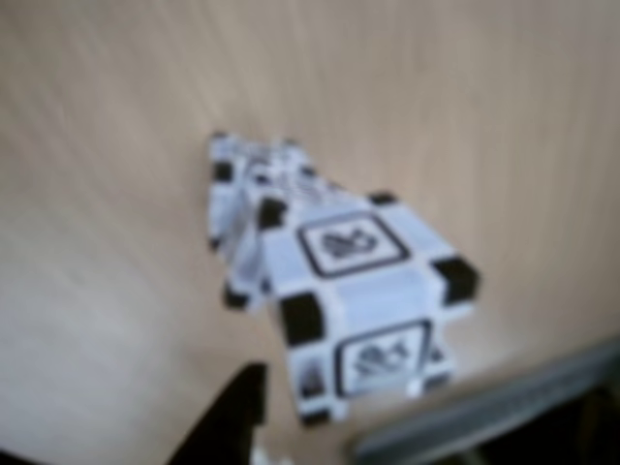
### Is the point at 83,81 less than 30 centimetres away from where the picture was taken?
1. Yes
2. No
1

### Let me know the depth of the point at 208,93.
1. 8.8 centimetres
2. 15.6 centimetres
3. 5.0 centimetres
2

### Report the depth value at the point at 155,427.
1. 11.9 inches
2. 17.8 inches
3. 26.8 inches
1

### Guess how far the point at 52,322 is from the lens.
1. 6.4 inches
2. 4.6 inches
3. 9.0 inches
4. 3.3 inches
3

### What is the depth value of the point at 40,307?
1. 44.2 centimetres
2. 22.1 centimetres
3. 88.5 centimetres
2

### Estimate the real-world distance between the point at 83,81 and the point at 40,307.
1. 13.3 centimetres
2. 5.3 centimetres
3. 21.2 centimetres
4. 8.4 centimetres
3

